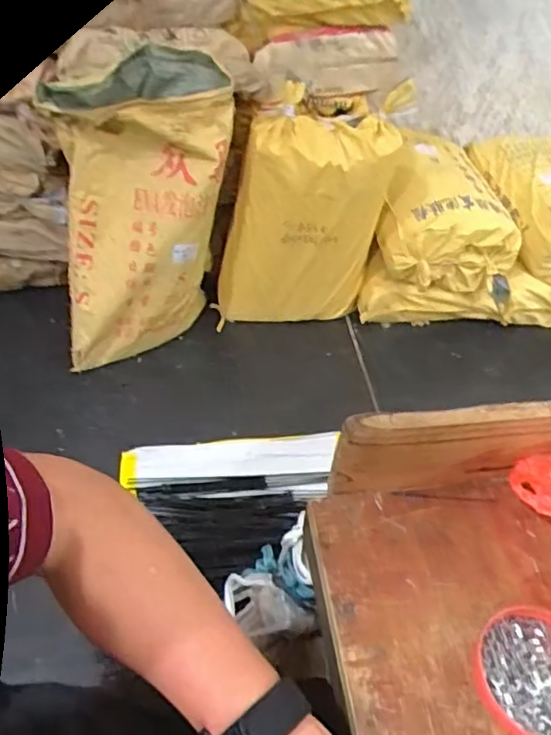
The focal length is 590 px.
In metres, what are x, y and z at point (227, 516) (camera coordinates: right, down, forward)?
(-0.102, 0.318, 1.253)

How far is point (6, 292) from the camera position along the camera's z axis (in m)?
1.799

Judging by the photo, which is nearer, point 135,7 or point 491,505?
point 491,505

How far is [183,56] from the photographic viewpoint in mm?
1489

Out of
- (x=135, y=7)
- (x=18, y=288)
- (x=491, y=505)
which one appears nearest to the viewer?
(x=491, y=505)

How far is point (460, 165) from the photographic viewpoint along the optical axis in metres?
1.849

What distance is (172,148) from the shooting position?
1.454m

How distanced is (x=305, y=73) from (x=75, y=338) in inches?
37.81

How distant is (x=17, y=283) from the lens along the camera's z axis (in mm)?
1826

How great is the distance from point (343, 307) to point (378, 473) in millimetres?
1393

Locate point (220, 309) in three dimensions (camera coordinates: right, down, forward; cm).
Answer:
(-17.9, -18.7, 190.2)

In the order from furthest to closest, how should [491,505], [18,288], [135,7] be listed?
[18,288], [135,7], [491,505]

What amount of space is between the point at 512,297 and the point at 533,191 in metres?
0.360

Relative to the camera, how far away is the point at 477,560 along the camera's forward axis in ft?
1.459

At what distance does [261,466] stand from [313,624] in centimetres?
88.6

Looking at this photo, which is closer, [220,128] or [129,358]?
[220,128]

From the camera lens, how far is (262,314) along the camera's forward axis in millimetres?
1895

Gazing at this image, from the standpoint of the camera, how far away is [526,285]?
5.894 ft

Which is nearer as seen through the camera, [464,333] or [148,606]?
[148,606]

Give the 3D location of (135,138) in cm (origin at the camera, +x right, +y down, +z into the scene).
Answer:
(-34.3, -56.3, 144.2)

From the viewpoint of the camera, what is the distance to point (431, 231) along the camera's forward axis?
1.653 metres

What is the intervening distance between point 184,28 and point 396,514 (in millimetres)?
1484

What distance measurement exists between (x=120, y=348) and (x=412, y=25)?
1280 mm
